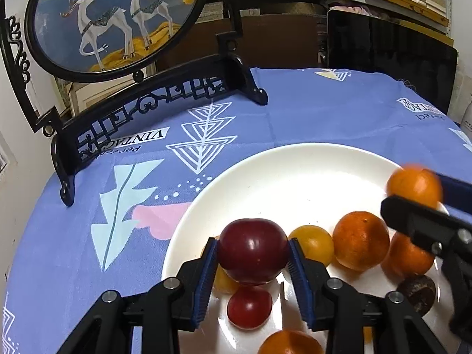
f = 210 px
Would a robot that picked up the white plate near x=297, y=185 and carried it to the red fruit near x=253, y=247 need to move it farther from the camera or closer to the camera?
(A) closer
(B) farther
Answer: A
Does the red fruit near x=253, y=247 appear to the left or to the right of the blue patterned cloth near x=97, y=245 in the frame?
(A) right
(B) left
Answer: A
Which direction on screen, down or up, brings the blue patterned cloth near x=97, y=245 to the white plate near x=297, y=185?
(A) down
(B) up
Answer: B
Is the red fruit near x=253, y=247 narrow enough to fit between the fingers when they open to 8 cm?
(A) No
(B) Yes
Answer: B
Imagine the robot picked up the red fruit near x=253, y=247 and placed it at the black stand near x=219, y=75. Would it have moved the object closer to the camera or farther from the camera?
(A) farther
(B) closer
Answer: A
